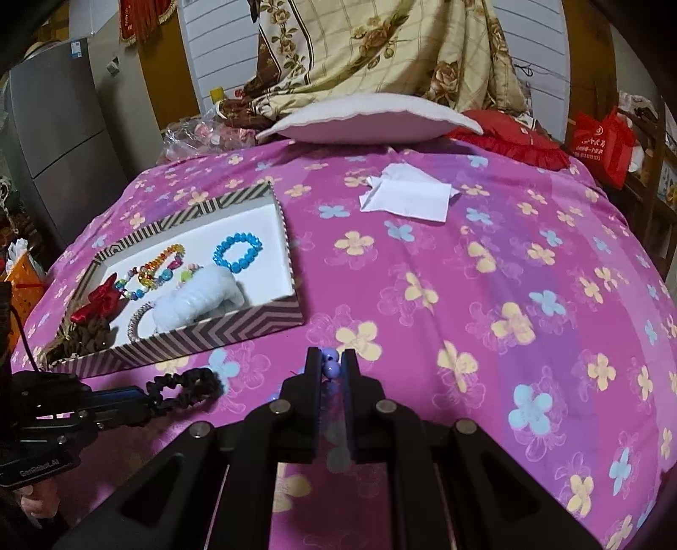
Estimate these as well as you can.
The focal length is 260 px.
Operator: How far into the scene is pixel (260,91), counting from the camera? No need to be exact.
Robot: 78 centimetres.
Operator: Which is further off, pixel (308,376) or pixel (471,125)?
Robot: Pixel (471,125).
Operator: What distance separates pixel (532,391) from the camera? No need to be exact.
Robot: 13 centimetres.
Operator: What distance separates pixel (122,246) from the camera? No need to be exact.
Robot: 32 centimetres.
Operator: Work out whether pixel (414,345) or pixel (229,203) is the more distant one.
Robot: Pixel (229,203).
